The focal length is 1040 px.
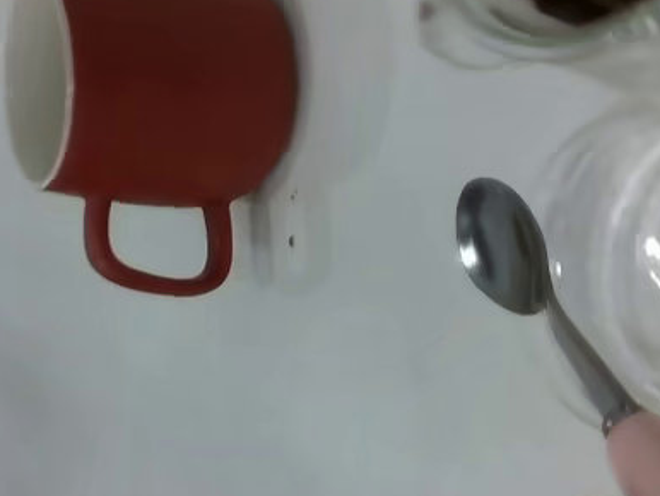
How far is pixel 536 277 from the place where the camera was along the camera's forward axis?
0.617 feet

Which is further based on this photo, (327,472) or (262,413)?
(262,413)

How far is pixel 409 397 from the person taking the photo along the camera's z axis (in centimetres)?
33.9

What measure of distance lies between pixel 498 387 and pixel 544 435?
21mm

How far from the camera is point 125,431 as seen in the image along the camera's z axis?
53.9 centimetres

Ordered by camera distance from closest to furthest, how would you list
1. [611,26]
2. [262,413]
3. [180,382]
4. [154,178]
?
[611,26] → [154,178] → [262,413] → [180,382]

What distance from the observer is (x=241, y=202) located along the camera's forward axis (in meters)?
0.425

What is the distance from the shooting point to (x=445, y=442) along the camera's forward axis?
32.6 centimetres

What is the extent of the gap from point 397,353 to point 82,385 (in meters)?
0.296

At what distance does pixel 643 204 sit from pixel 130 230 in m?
0.315

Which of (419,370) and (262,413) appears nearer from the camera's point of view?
(419,370)

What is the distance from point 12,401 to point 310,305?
388mm

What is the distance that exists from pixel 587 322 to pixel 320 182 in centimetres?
13.0

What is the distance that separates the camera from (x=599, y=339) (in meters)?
0.273

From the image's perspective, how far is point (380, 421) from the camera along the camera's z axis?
0.353 meters

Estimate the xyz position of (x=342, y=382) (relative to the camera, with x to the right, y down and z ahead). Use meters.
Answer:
(0.005, 0.048, 0.370)

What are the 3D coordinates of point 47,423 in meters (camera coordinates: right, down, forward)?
(-0.178, 0.111, 0.645)

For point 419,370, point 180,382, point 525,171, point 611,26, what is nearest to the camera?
point 611,26

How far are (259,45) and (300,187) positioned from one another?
0.054 metres

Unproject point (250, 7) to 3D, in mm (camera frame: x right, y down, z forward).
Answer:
(-28, -85, 375)

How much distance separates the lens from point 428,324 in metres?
0.330

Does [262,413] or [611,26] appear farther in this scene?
[262,413]

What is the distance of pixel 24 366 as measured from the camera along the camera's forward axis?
0.675m
